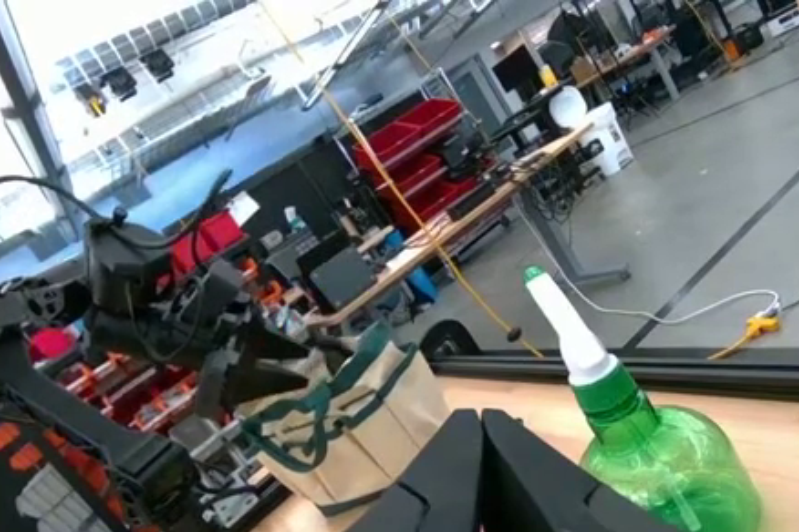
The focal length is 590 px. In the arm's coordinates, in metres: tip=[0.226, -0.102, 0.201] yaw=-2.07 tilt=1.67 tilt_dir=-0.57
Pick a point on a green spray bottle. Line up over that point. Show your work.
Green spray bottle: at (659, 454)
Going straight down, the gripper lands: below the image
Offset right in the image ≈ 0.044 m
Offset up in the image ≈ 0.182 m
Image right, in the arm's axes = (cos(yaw), sin(yaw)) = (cos(-2.07), sin(-2.07)) = (-0.479, -0.878)
Image up, in the arm's axes = (-sin(yaw), cos(yaw)) = (0.878, -0.479)
Move = offset right * image right + offset up * image up = 0.044 * (-0.479, -0.878) + 0.182 * (0.878, -0.479) = (0.139, -0.126) m
Target = tip + move = (0.226, -0.102) + (0.139, -0.126) = (0.365, -0.228) m
Distance to move = sqrt(0.139^2 + (-0.126)^2) = 0.188 m
Lined up already (within 0.02 m)? 0.188 >= 0.02, so no
